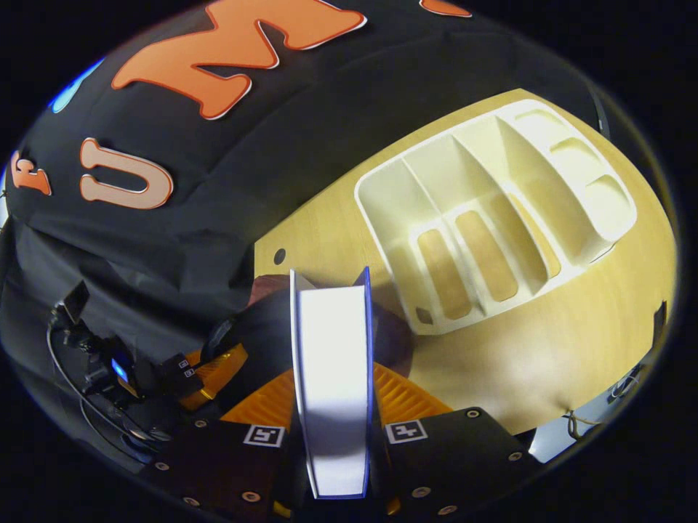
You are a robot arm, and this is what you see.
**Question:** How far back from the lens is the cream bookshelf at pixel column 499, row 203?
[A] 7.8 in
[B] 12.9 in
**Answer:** B

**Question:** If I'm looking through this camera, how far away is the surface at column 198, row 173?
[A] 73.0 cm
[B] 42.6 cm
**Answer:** B

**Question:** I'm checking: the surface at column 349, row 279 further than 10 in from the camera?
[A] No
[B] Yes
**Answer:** B

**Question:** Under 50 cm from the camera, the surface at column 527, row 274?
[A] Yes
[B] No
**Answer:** A

